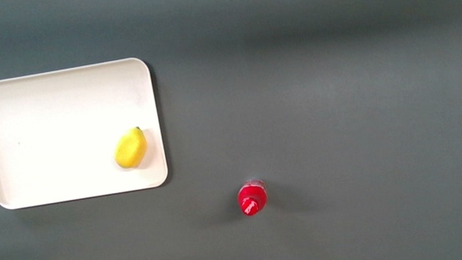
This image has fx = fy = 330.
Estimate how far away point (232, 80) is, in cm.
67.1
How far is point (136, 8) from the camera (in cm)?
65.7
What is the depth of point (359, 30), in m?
0.66
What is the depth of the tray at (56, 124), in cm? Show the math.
Real size ~ 26.8 cm
Edge pixels: (60, 71), (82, 197)
Size in pixels = sqrt((82 - 60)**2 + (197 - 71)**2) = 128 px
Depth = focal length * real size / size in pixels = 330 * 26.8 / 128 = 69.1 cm
